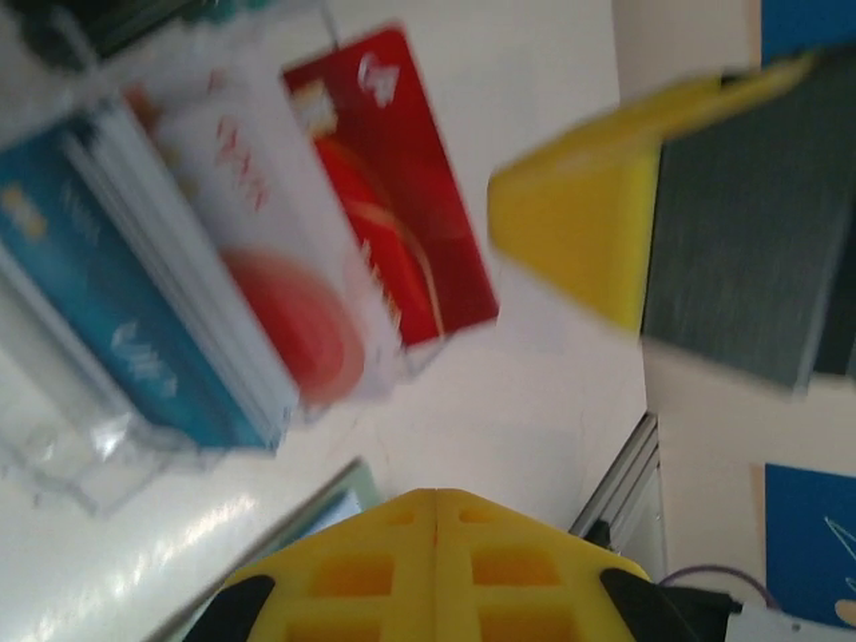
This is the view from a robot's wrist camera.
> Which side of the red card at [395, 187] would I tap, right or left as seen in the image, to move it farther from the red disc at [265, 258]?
left
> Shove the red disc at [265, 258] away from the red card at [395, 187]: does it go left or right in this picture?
left
